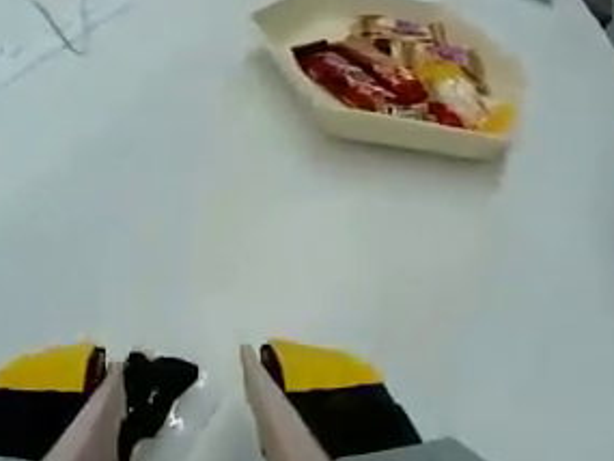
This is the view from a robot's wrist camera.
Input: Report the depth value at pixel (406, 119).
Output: approx. 242 millimetres
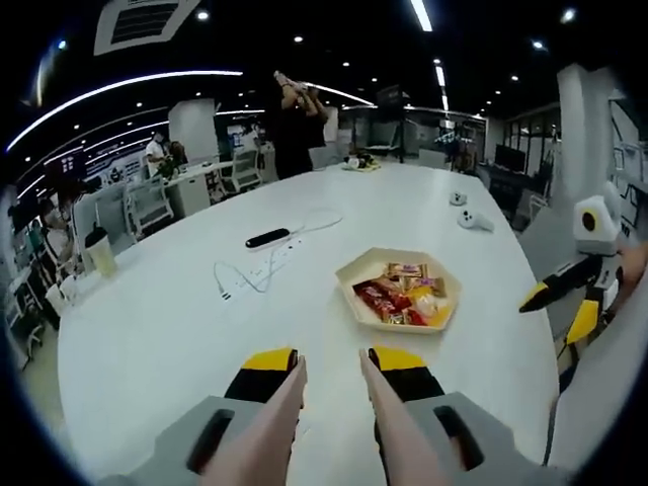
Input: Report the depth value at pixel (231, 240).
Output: approx. 545 millimetres
